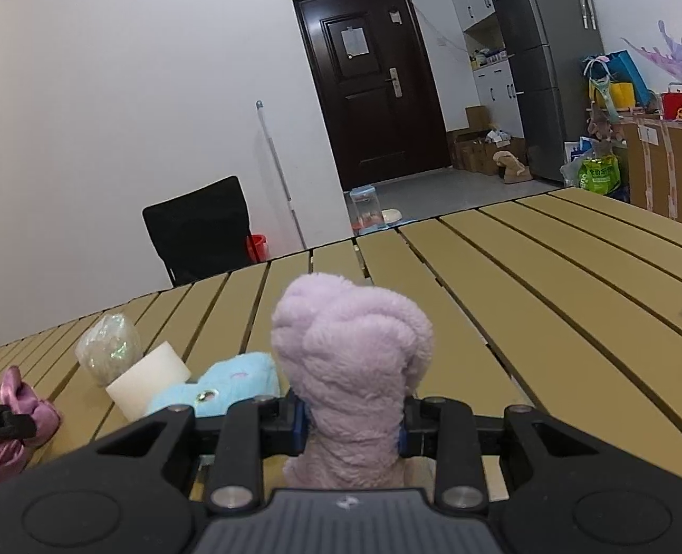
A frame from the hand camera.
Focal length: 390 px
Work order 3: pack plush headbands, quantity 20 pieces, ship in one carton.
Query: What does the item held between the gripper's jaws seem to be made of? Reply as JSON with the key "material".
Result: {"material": "soft, fluffy fabric"}
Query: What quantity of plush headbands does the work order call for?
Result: 20 pieces
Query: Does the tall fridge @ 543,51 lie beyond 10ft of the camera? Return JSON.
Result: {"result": false}
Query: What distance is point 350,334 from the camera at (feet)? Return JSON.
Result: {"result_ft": 0.3}
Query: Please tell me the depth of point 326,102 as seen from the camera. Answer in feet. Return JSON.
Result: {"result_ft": 11.8}
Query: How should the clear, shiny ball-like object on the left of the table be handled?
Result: Grip it gently from both sides so that it doesn't get crushed or roll away.
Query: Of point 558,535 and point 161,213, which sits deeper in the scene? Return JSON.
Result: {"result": "point 161,213"}
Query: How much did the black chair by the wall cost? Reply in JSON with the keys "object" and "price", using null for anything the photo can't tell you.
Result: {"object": "black chair", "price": null}
